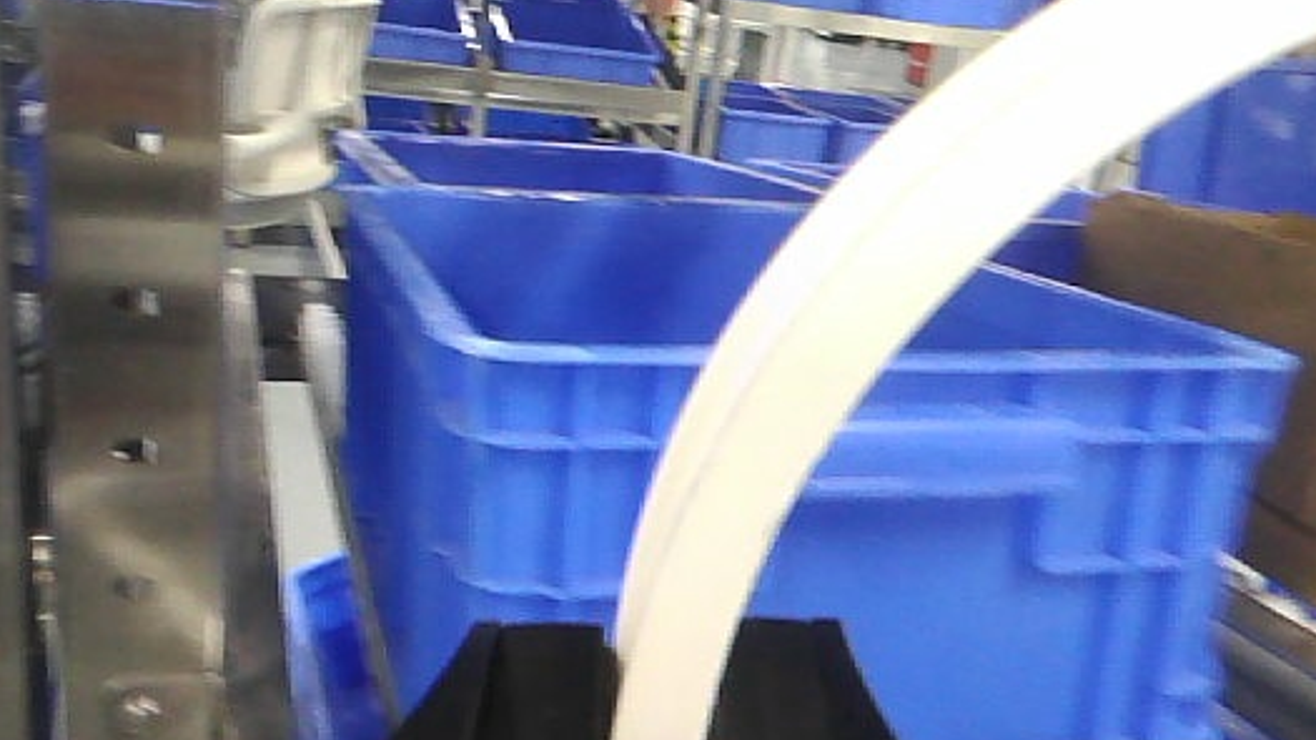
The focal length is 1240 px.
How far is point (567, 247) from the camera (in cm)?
78.3
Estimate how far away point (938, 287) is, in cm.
9.9
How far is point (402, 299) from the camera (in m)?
0.429
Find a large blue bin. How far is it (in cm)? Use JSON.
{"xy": [500, 156], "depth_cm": 106.6}
